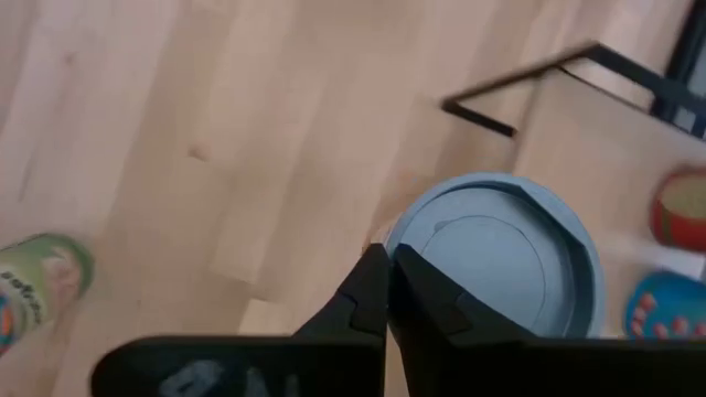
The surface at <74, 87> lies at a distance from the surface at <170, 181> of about 108 millimetres.
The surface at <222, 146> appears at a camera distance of 334 millimetres.
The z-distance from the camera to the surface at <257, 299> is 360 millimetres.
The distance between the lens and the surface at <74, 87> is 301 millimetres.
